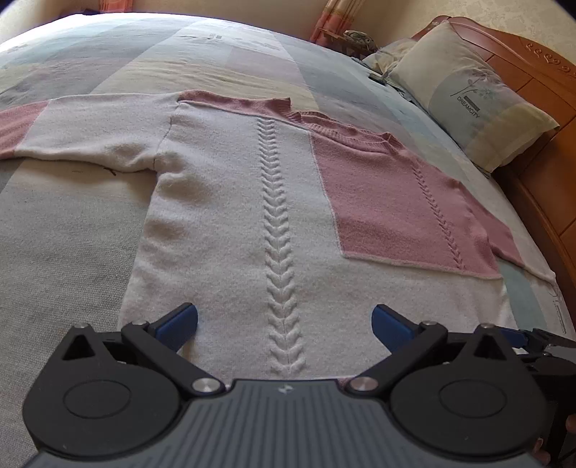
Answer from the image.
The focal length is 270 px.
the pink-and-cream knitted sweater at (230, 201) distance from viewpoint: 8.4 inches.
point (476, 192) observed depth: 19.9 inches.
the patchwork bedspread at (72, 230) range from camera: 5.8 inches.
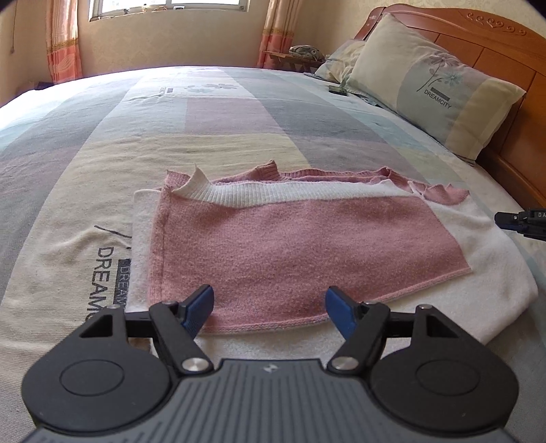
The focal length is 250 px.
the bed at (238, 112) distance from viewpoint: 19.1 inches.
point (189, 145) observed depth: 13.6 inches.
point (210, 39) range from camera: 69.9 inches.
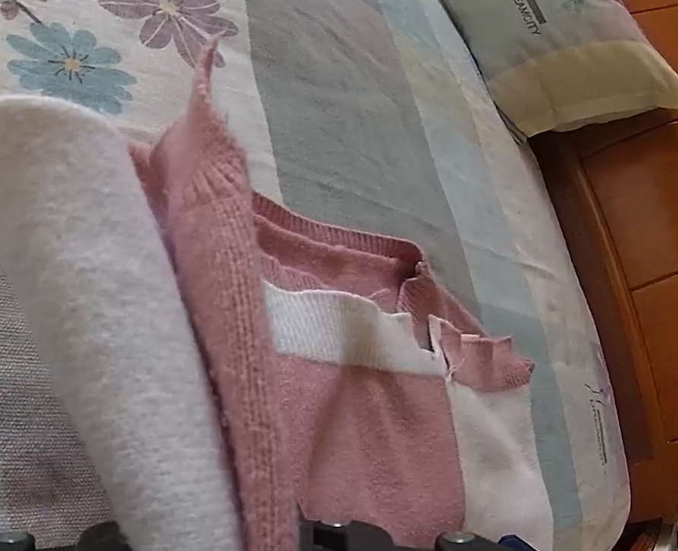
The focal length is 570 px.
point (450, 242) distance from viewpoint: 20.6 inches.
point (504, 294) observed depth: 23.3 inches.
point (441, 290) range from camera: 17.4 inches.
